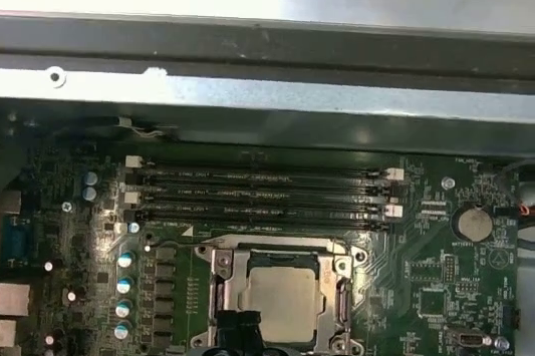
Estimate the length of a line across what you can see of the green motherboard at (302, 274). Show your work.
Actual size ≈ 30.3 cm
Edge pixels: (2, 261), (515, 284)
Size in pixels = √((515 - 2)² + (284 - 261)²) = 514 px
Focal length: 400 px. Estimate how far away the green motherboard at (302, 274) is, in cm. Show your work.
Distance from the camera = focal length · actual size / size in pixels = 400 · 30.3 / 514 = 23.6 cm
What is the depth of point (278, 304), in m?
0.228
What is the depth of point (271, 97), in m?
0.091
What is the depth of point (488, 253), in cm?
23.8
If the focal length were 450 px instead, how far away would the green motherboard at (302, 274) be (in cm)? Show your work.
Distance from the camera = focal length · actual size / size in pixels = 450 · 30.3 / 514 = 26.5 cm
